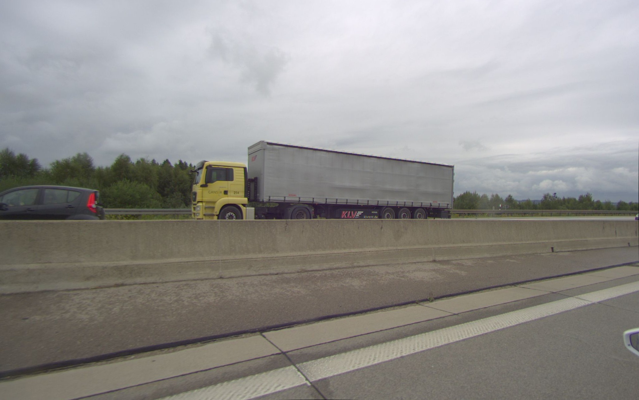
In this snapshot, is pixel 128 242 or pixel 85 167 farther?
pixel 85 167

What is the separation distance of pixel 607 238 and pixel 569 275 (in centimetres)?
730

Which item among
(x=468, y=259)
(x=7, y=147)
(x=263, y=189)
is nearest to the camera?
(x=468, y=259)

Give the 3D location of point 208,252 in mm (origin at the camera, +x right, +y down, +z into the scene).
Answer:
(-1942, 820, 5593)

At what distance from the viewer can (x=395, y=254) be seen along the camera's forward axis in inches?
291

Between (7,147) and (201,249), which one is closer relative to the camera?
(201,249)

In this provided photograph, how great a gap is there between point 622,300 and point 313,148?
13765 mm

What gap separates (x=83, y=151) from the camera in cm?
4745

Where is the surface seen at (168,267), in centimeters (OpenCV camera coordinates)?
(-246, 100, 526)

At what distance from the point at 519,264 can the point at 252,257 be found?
20.2 ft

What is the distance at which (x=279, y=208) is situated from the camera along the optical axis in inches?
645

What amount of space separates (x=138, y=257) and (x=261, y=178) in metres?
11.1

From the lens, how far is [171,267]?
17.3 feet

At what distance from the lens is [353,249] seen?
691 centimetres

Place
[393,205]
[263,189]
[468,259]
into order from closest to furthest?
[468,259] → [263,189] → [393,205]

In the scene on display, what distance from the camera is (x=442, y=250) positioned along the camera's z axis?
26.5ft

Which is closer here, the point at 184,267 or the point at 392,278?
the point at 184,267

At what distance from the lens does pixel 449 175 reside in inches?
883

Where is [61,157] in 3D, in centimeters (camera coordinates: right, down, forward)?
(-3401, -558, 4278)

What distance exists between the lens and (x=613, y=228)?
40.8ft

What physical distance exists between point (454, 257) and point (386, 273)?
2719mm

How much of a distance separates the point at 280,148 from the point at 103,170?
147 ft

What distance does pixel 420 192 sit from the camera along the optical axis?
21.1m
